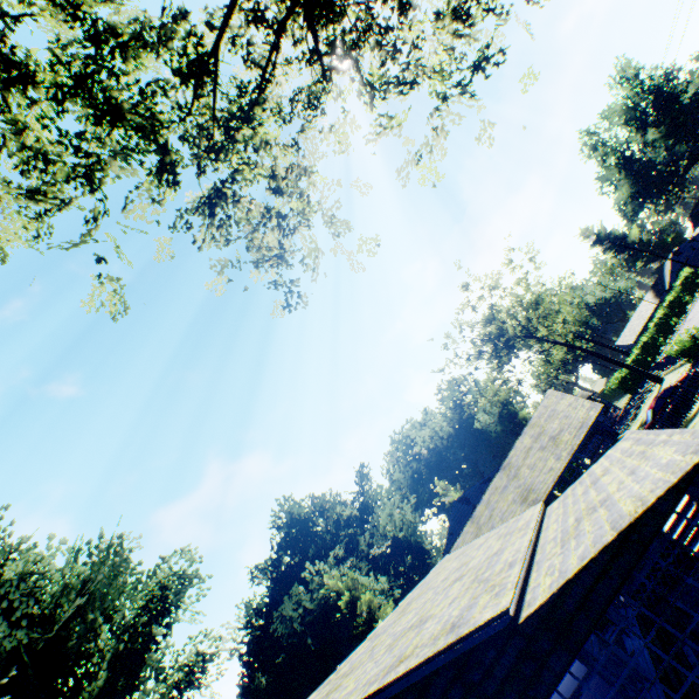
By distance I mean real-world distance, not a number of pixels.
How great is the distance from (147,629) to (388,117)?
37255 millimetres

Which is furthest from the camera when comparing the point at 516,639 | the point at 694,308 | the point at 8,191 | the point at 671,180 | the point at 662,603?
the point at 671,180

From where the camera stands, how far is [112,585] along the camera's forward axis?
29123 millimetres

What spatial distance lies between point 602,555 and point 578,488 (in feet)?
24.3

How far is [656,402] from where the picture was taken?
80.9 feet

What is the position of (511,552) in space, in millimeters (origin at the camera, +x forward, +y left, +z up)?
(9135, -4037, -5040)

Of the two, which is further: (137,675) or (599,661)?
(137,675)

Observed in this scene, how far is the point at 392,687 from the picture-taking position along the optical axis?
6.27 meters

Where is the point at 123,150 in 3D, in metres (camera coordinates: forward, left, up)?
(7.29, 4.30, 3.80)

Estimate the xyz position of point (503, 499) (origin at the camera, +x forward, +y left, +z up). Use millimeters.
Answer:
(17521, -7339, -7149)

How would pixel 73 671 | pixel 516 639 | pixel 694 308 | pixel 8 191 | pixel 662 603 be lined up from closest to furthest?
pixel 516 639
pixel 8 191
pixel 662 603
pixel 73 671
pixel 694 308

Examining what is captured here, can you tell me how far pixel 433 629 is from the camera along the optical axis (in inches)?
291

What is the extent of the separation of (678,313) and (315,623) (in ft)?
208

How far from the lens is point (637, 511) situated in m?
5.21

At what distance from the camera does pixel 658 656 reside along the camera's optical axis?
7027mm

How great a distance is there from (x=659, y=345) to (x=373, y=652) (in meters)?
64.5

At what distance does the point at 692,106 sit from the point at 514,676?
10215 cm

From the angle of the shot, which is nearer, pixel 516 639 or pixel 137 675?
pixel 516 639

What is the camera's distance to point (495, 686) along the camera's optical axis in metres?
5.56

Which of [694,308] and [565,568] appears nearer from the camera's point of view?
[565,568]

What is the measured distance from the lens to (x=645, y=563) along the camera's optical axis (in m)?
12.7

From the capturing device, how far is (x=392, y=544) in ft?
146

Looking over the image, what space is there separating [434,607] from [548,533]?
11.4ft
